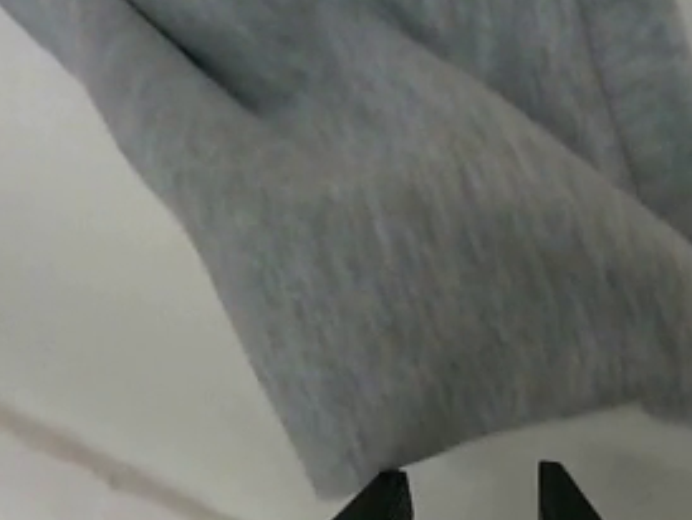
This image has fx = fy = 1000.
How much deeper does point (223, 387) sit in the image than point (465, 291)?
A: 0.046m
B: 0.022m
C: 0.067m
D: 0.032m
C
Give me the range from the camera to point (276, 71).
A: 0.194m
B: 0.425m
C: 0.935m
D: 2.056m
A
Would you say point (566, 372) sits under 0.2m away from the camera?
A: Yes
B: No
A
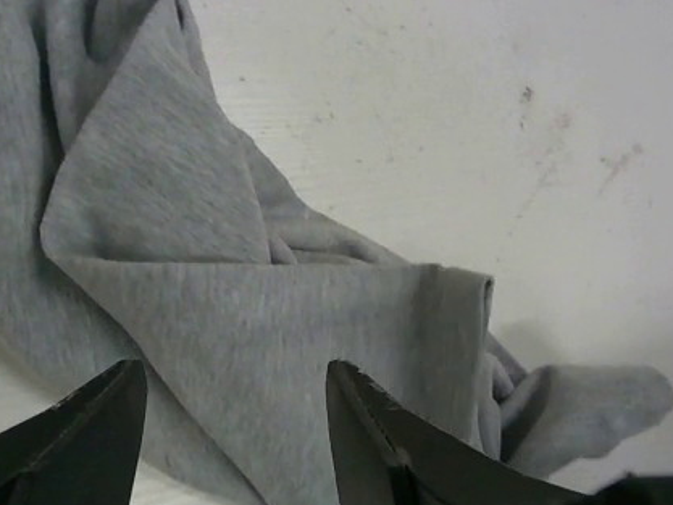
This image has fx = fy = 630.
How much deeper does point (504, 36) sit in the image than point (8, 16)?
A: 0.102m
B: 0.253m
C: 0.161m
C
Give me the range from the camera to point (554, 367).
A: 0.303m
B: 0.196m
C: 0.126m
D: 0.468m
A
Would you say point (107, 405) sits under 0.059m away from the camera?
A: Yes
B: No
B
